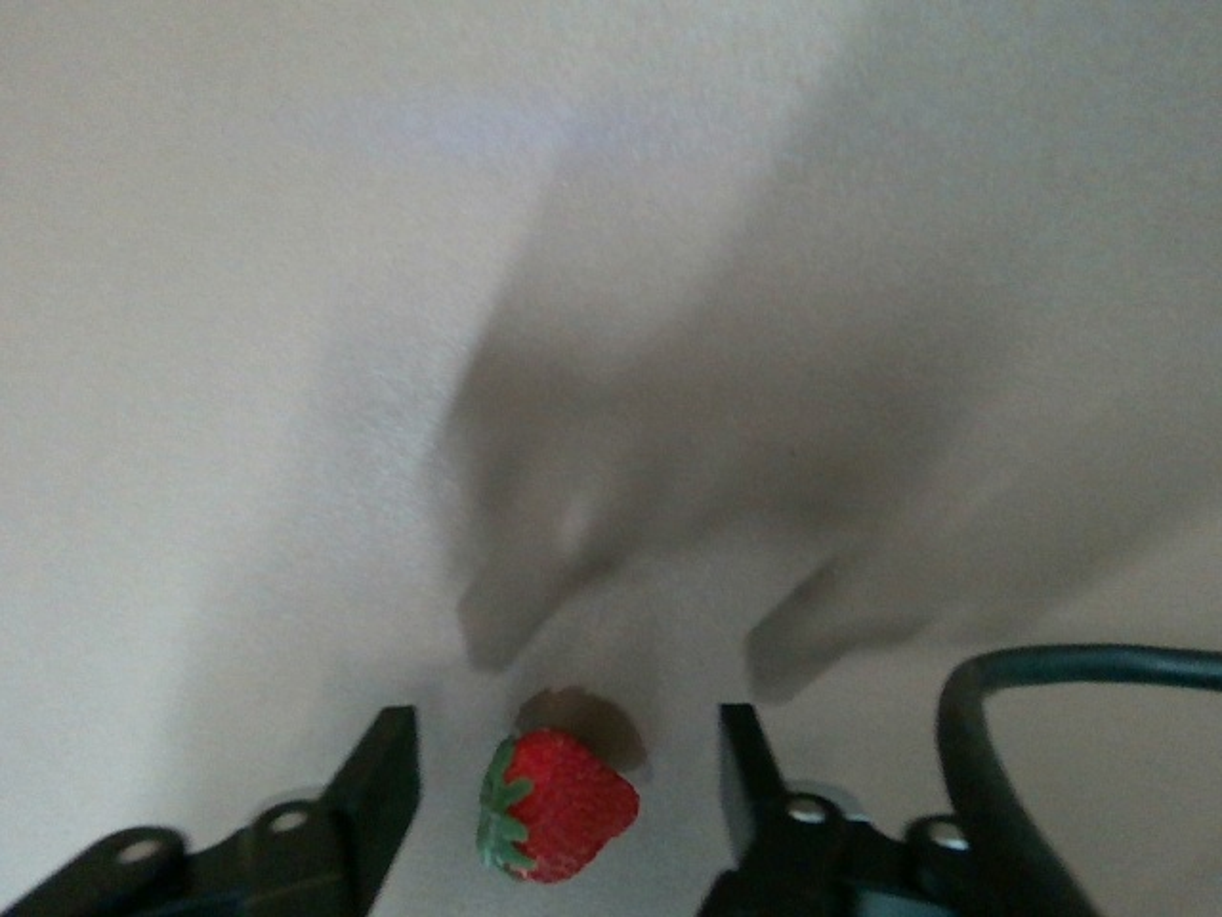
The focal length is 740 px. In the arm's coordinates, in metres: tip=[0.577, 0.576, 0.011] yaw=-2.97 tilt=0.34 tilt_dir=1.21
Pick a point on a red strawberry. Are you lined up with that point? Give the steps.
Red strawberry: pixel (554, 803)
Going straight down, the gripper lands at: (567, 730)
Gap right in the image: about 0.000 m
Gap up in the image: about -0.009 m
Image right, in the arm's axes = (cos(yaw), sin(yaw)) = (cos(-2.97), sin(-2.97)) = (-0.985, -0.171)
Image up, in the arm's axes = (-sin(yaw), cos(yaw)) = (0.171, -0.985)
Move = gap right * image right + gap up * image up = 0.000 * (-0.985, -0.171) + (-0.009) * (0.171, -0.985) = (-0.002, 0.009) m
Goal = tip + move = (0.577, 0.576) + (-0.002, 0.009) = (0.575, 0.585) m
Length of the move = sqrt((-0.002)^2 + 0.009^2) = 0.009 m
Lined up (within 0.02 m)? 0.009 < 0.02, so yes
